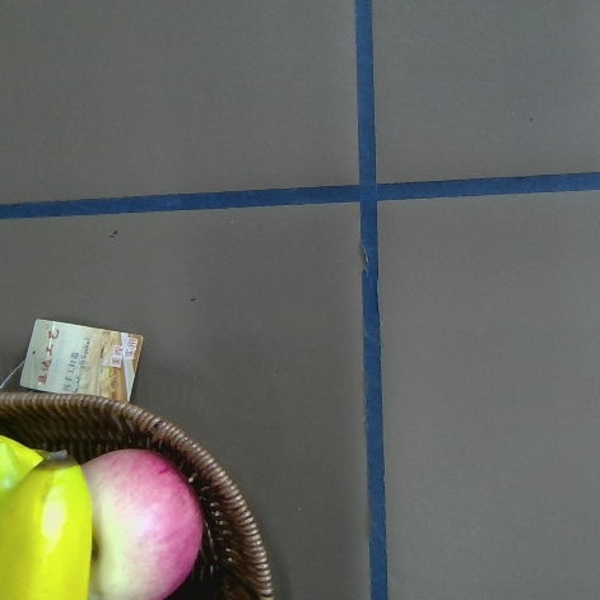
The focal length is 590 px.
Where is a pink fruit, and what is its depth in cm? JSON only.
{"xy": [140, 525], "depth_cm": 28.5}
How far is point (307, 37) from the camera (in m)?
0.355
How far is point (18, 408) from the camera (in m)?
0.326
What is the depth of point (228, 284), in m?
0.359
